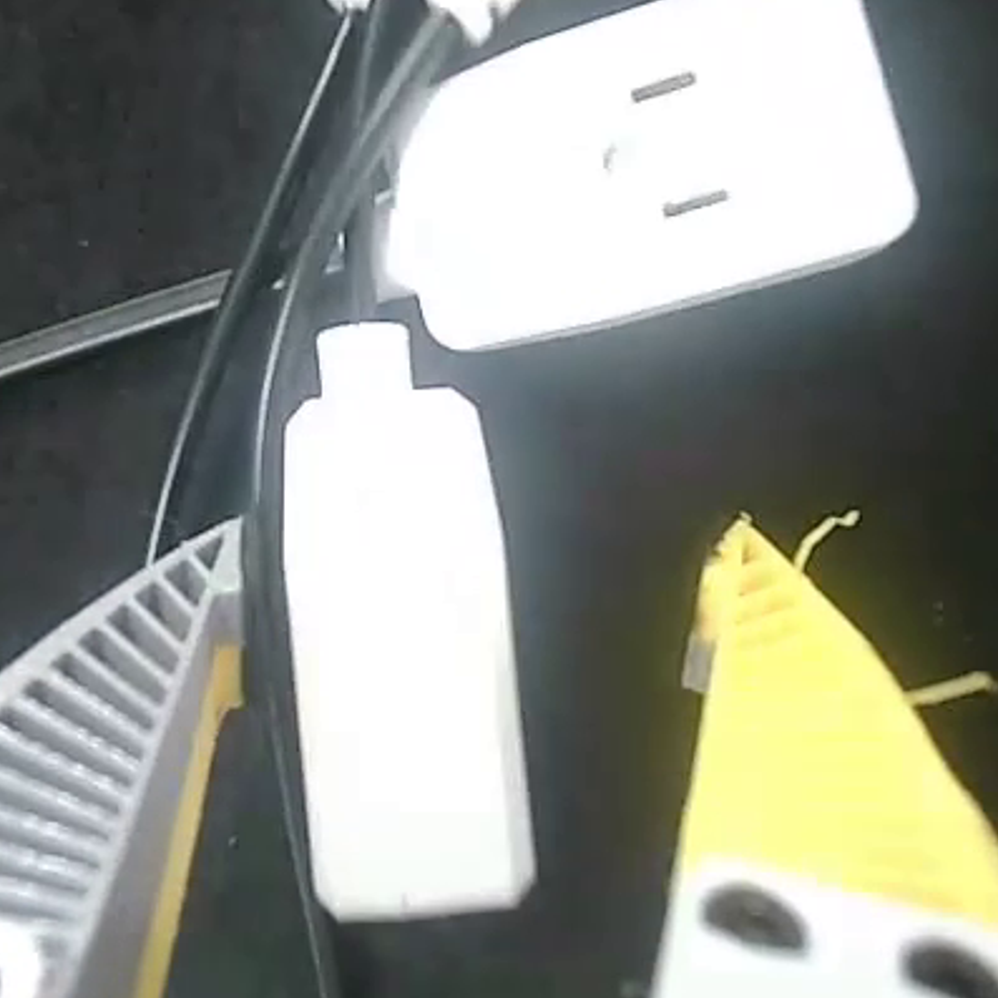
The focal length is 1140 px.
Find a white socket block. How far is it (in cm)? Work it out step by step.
Pixel: (664, 159)
Endpoints: (388, 234), (886, 89)
Size in pixels = sqrt((886 - 388)^2 + (234 - 89)^2) = 519 px
True size ≈ 5.0 cm
Distance = focal length * true size / size in pixels = 1140 * 5.0 / 519 = 11.0 cm
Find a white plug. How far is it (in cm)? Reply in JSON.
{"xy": [395, 664], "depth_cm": 10.3}
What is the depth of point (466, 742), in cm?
10.3
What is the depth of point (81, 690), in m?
0.10
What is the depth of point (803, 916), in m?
0.07
